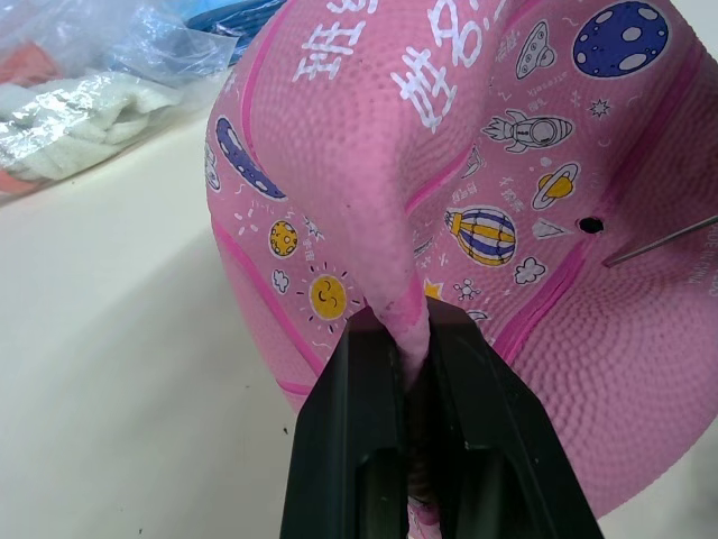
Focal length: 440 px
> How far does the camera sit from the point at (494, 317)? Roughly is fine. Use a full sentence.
From the lens, the point at (494, 317) is about 118 mm away.
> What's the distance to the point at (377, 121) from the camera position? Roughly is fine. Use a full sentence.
Along the camera's viewing axis, the point at (377, 121) is 69 mm out.
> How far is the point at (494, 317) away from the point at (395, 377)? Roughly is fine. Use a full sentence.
The segment joining the point at (494, 317) and the point at (395, 377) has a length of 62 mm.
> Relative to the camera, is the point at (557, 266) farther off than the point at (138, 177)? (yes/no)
No.
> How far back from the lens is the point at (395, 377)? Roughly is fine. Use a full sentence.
The distance from the camera to the point at (395, 377) is 65 mm.
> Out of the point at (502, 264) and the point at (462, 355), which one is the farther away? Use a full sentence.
Checking the point at (502, 264) against the point at (462, 355), the farther from the camera turns out to be the point at (502, 264).
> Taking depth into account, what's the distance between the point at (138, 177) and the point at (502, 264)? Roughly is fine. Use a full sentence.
From the point at (138, 177) to the point at (502, 264) it is 319 mm.
